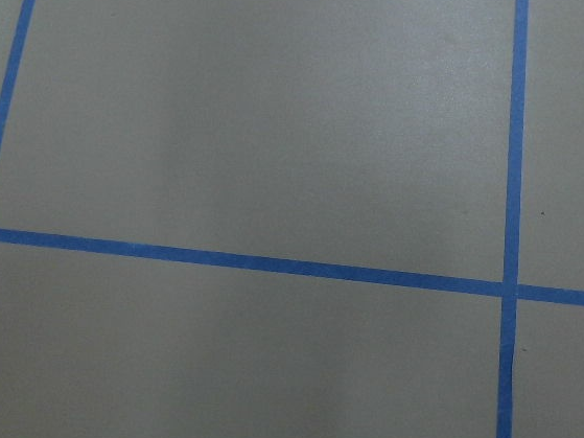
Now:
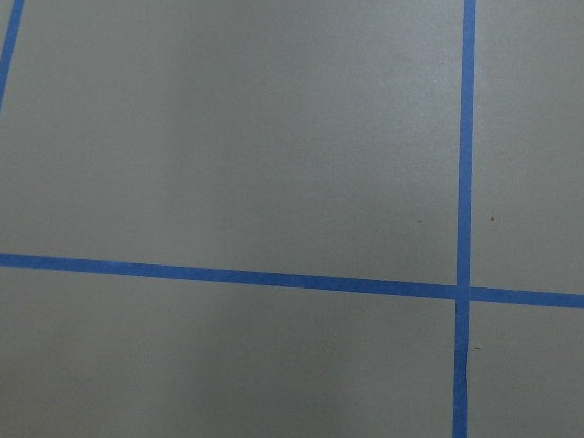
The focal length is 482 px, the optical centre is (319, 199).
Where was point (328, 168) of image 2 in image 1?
[368, 154]
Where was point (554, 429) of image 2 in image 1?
out of view
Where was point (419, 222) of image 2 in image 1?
[464, 214]
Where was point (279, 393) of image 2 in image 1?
[311, 390]
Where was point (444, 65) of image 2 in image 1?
[494, 48]
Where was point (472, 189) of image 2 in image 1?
[522, 181]
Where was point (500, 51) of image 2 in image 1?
[554, 36]
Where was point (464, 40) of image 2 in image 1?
[516, 23]
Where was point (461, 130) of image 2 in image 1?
[511, 118]
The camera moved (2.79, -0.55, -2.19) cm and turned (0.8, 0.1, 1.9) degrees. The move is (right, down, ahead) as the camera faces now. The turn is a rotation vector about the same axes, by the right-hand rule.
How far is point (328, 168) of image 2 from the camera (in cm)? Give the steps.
Match in image 1: (368, 154)
Lens distortion: small
Without the rotation = (368, 154) rotated by (-0.8, -0.1, -1.9) degrees = (366, 159)
Disparity in x = 366 - 328 = 38 px
Pixels from centre = 366 - 319 = 47 px
Depth = (focal length * move right - pixels from centre * move ahead) / disparity = (482 * 2.79 - 47 * (-2.19)) / 38 = (1344.78 - (-102.93)) / 38 = 1447.71 / 38 = 38.1 cm
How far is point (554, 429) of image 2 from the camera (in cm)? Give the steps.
Match in image 1: out of view, so can't triangulate
Depth by eye: about 33.6 cm
